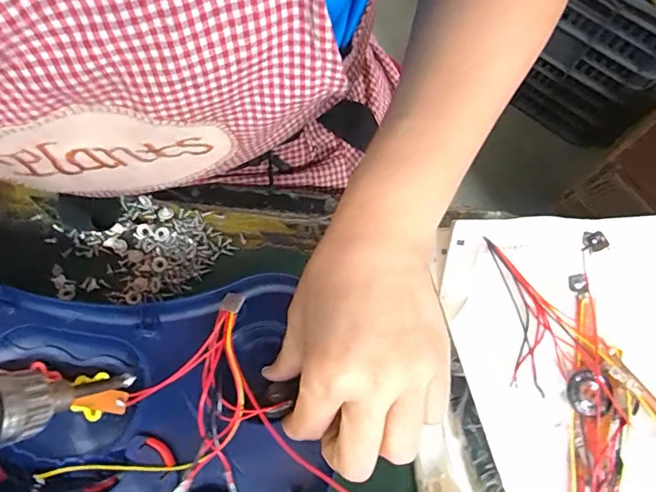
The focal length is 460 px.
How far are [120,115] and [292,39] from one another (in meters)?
0.081

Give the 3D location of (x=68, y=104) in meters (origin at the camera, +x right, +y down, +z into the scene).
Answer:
(-0.104, -0.057, 0.185)

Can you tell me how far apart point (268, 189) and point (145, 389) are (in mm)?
153

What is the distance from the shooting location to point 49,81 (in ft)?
0.548

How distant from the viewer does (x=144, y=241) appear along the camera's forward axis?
323mm

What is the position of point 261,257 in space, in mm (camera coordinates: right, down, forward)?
(-47, 8, 329)

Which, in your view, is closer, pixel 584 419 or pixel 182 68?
pixel 182 68

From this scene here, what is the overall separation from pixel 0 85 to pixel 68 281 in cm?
18.4

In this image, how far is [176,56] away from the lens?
0.166 metres

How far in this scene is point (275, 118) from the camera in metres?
0.222

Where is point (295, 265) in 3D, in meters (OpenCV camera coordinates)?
(-0.023, 0.014, 0.327)

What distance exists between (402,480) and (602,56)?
0.947 meters

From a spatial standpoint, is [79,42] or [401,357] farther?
[401,357]

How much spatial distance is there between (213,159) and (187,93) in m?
0.078

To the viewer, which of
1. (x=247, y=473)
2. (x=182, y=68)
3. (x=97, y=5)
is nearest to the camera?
(x=97, y=5)

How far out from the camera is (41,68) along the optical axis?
0.163m

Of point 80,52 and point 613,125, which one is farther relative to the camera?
point 613,125

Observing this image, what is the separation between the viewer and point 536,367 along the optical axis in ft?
0.968

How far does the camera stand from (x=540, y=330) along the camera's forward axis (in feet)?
0.966

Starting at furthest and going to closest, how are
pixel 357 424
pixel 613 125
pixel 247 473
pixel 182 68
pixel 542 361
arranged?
pixel 613 125
pixel 542 361
pixel 247 473
pixel 357 424
pixel 182 68

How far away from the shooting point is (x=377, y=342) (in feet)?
0.678

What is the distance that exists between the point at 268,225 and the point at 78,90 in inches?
6.75

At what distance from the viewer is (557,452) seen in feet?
0.928
